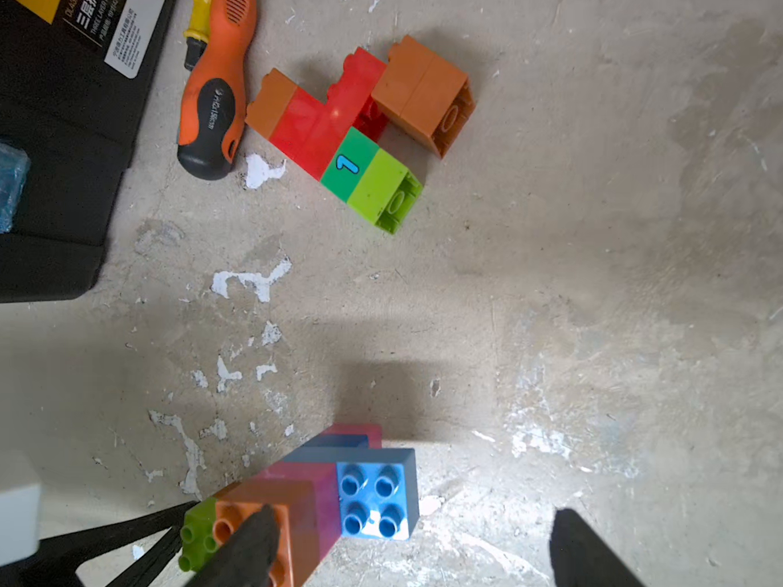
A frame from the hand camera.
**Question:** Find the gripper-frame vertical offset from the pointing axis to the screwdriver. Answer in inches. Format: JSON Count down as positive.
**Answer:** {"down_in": -4}

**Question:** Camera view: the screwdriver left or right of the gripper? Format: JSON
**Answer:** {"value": "left"}

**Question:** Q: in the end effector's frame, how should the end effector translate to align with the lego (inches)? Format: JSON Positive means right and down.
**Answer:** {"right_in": 0, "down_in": -4}

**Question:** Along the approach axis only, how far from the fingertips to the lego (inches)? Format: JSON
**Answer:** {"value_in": 6}

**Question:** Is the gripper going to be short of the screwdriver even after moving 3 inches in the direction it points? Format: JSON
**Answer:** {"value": true}

